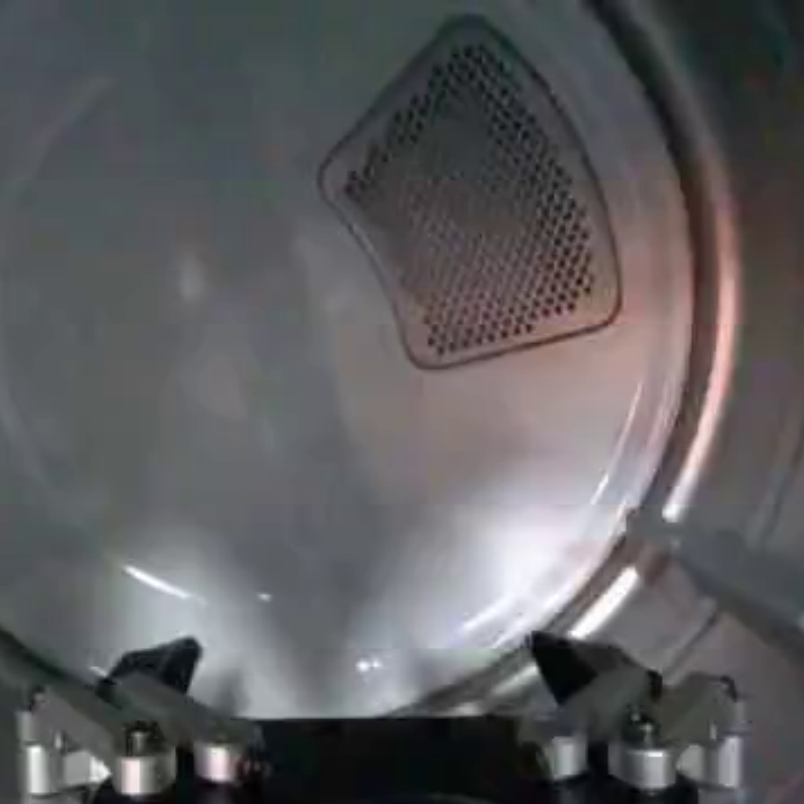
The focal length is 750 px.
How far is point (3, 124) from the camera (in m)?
0.501
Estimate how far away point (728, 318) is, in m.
0.508
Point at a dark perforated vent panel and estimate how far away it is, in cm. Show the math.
Position in the image: (474, 197)
Edges: (399, 73), (544, 340)
Size in pixels = √((544 − 399)² + (340 − 73)²) = 304 px
Physical size ≈ 21.6 cm
Depth = focal length × physical size ÷ size in pixels = 750 × 21.6 ÷ 304 = 53.3 cm
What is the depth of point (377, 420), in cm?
56.9
